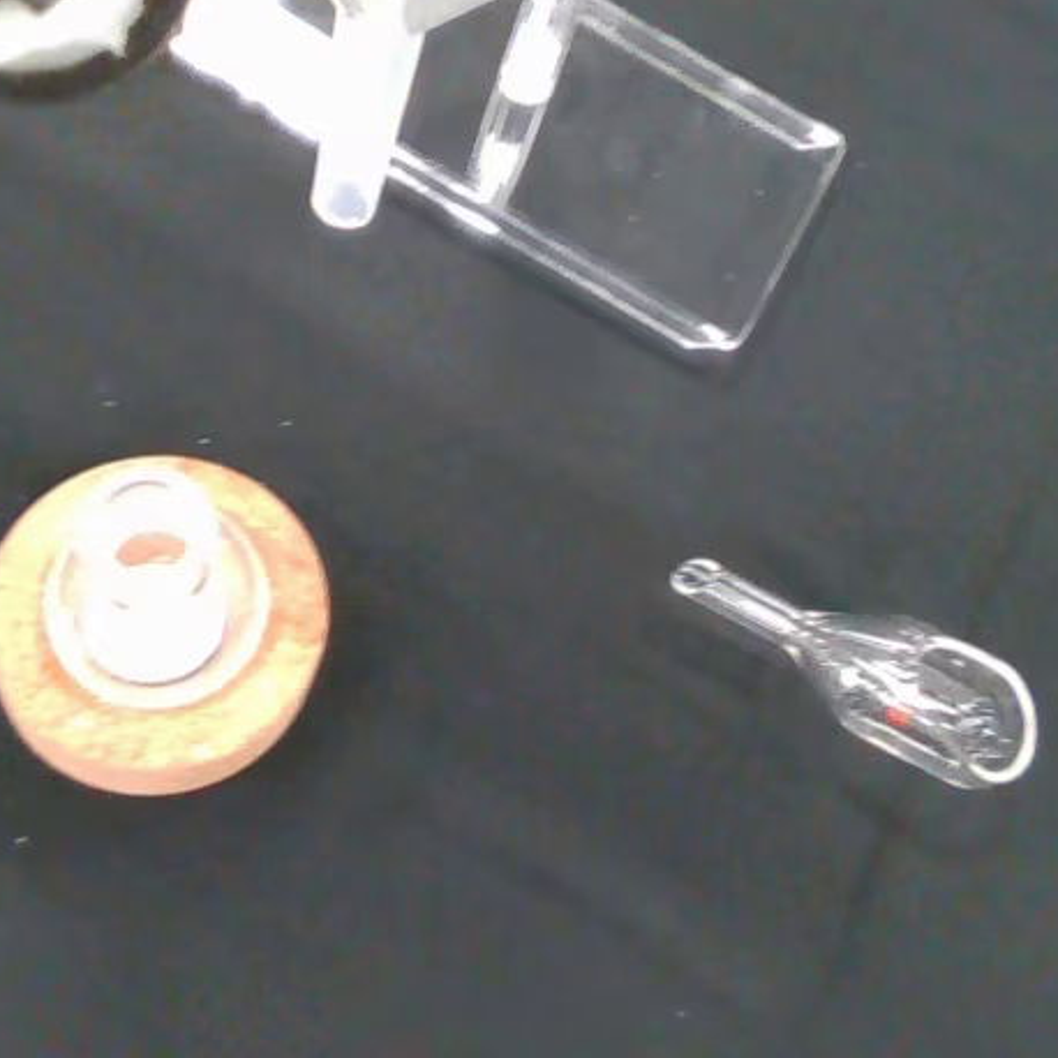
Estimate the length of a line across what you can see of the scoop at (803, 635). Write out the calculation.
Actual size ≈ 11.2 cm
Edge pixels: (672, 570), (1034, 751)
Size in pixels = √((1034 − 672)² + (751 − 570)²) = 405 px
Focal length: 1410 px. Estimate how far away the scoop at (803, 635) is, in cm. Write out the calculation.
Distance = focal length × actual size / size in pixels = 1410 × 11.2 / 405 = 39.0 cm
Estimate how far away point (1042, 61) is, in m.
0.51
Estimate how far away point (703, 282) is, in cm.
44.4
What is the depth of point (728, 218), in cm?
45.5
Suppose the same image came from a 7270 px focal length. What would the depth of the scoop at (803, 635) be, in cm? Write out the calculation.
Distance = focal length × actual size / size in pixels = 7270 × 11.2 / 405 = 201.0 cm
